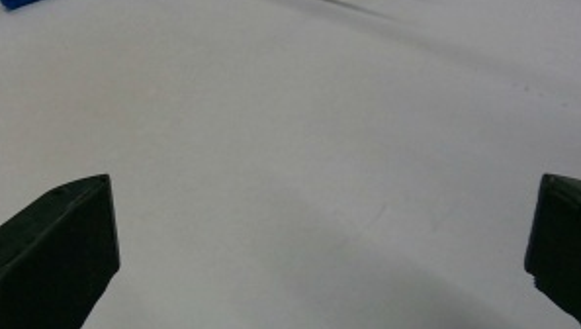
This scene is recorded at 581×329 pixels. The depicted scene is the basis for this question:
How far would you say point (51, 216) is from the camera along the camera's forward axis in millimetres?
70

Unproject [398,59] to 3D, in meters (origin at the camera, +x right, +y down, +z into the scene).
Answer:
(0.050, -0.049, 0.199)

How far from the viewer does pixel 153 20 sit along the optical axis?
26.5 cm

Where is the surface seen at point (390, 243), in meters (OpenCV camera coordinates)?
(0.034, 0.027, 0.145)

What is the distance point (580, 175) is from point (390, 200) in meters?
0.064

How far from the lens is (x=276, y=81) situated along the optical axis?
0.207 meters

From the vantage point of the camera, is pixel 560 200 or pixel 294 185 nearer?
pixel 560 200

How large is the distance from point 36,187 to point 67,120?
0.140ft

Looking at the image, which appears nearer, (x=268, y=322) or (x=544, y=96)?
(x=268, y=322)

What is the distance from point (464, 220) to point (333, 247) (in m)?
0.045

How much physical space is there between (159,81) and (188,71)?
0.054ft

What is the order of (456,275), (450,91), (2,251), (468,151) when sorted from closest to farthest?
1. (2,251)
2. (456,275)
3. (468,151)
4. (450,91)

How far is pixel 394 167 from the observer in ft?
0.536

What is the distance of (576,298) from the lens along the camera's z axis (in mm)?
79

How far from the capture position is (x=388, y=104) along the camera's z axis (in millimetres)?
183

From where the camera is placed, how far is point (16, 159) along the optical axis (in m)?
0.210

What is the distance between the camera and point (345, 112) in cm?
18.5

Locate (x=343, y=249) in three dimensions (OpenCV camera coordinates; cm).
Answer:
(1.8, 2.9, 14.7)

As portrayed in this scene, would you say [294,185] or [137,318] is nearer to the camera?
[137,318]

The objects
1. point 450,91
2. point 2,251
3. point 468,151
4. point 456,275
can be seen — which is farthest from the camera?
point 450,91

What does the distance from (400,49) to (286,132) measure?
0.228 ft

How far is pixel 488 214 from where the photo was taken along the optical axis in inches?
5.70

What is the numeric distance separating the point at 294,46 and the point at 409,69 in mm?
62
